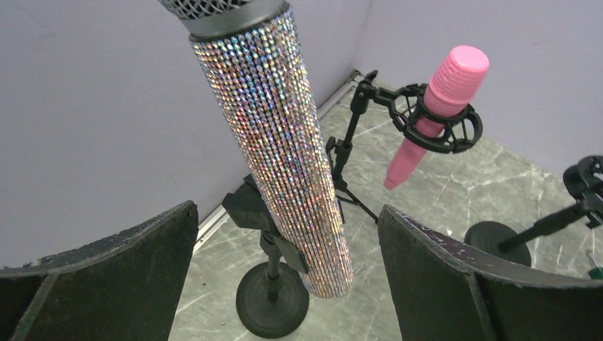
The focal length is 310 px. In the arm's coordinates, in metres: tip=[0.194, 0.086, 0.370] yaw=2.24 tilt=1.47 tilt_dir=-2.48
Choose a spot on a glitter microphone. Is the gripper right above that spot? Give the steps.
Glitter microphone: pixel (244, 31)
Where the gripper would land: (286, 215)
Error right in the image ~ -0.021 m
Error up in the image ~ 0.027 m
Image right, in the arm's axes = (cos(yaw), sin(yaw)) = (cos(2.24), sin(2.24)) = (-0.620, 0.784)
Image up, in the arm's axes = (-sin(yaw), cos(yaw)) = (-0.784, -0.620)
Move = error right * image right + error up * image up = -0.021 * (-0.620, 0.784) + 0.027 * (-0.784, -0.620) = (-0.008, -0.033) m
Goal = tip + move = (0.194, 0.086) + (-0.008, -0.033) = (0.186, 0.053) m
Distance to move = sqrt((-0.008)**2 + (-0.033)**2) = 0.034 m
Lined up (within 0.02 m)? 0.034 >= 0.02, so no
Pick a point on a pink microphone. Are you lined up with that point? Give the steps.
Pink microphone: pixel (457, 78)
Where the gripper would land: (286, 215)
Error right in the image ~ 0.153 m
Error up in the image ~ 0.161 m
Image right, in the arm's axes = (cos(yaw), sin(yaw)) = (cos(2.24), sin(2.24)) = (-0.620, 0.784)
Image up, in the arm's axes = (-sin(yaw), cos(yaw)) = (-0.784, -0.620)
Move = error right * image right + error up * image up = 0.153 * (-0.620, 0.784) + 0.161 * (-0.784, -0.620) = (-0.221, 0.020) m
Goal = tip + move = (0.194, 0.086) + (-0.221, 0.020) = (-0.027, 0.106) m
Distance to move = sqrt((-0.221)**2 + 0.020**2) = 0.222 m
Lined up (within 0.02 m)? 0.222 >= 0.02, so no
